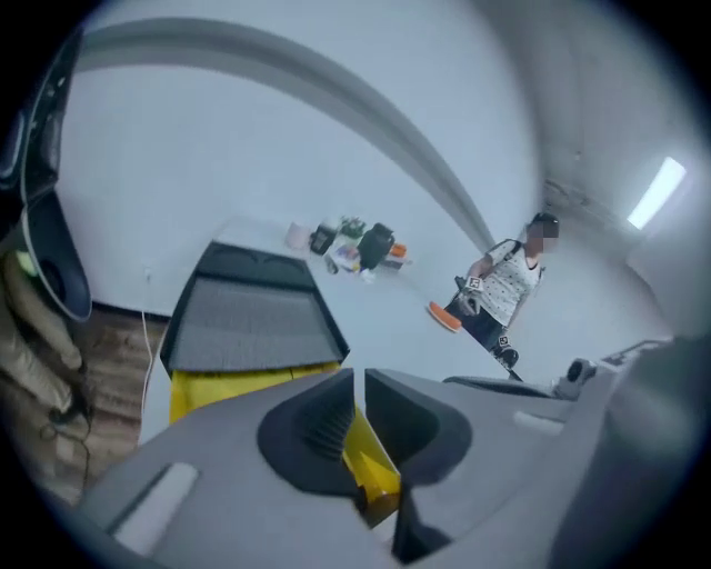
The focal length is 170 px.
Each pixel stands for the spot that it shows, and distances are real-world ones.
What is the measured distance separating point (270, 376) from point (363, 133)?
1.054 meters

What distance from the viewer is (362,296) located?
0.579 meters

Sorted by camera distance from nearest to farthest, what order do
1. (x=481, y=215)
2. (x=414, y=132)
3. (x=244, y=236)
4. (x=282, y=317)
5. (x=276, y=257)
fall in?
(x=282, y=317)
(x=276, y=257)
(x=244, y=236)
(x=414, y=132)
(x=481, y=215)

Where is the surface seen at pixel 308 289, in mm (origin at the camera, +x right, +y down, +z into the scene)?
(-93, 9, 313)

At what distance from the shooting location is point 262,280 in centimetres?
26.4

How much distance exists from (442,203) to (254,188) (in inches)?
51.73

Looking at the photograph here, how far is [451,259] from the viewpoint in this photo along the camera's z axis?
5.554ft

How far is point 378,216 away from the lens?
102.8 cm

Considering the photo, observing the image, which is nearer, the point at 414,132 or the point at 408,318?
the point at 408,318

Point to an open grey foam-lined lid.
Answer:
[246, 319]

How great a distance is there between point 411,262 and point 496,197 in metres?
1.186

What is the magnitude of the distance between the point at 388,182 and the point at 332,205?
377 mm

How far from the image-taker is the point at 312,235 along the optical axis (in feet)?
2.637

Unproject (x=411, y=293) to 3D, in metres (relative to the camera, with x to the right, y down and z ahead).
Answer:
(0.279, 0.046, 0.834)

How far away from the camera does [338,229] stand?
0.705 meters

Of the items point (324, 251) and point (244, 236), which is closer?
point (244, 236)

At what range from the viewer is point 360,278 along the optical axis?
2.317 feet

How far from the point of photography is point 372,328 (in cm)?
44.0
